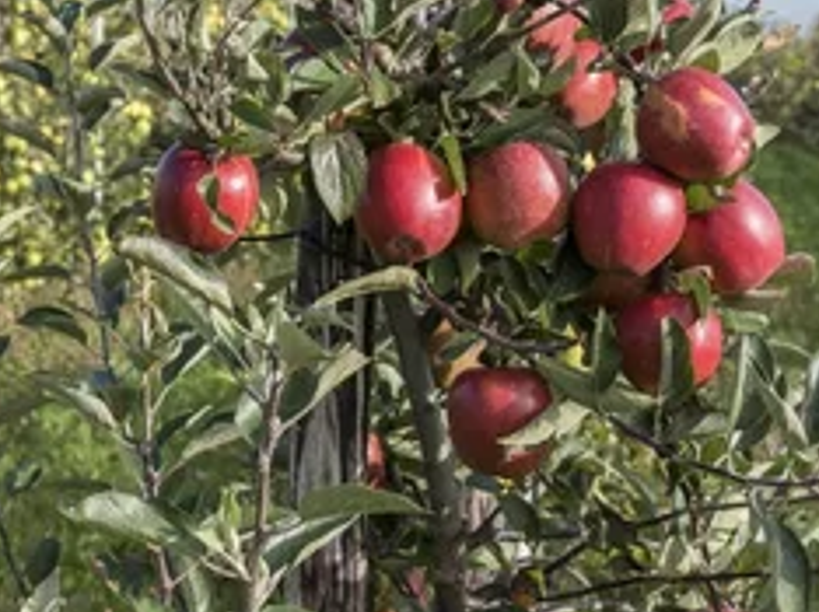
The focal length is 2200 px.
How far is the tree trunk at x=348, y=410 away from the red apple at x=694, y=127?
A) 2.0 feet B) 3.5 feet C) 1.1 feet
Answer: C) 1.1 feet
Tell me how far into the scene the tree trunk sits, measured from the camera.
A) 5.3 feet B) 8.7 feet C) 14.1 feet
Answer: A) 5.3 feet
Can you tell how far the red apple at x=694, y=127 is from the camera?
A) 7.5 feet B) 4.8 feet
Answer: B) 4.8 feet
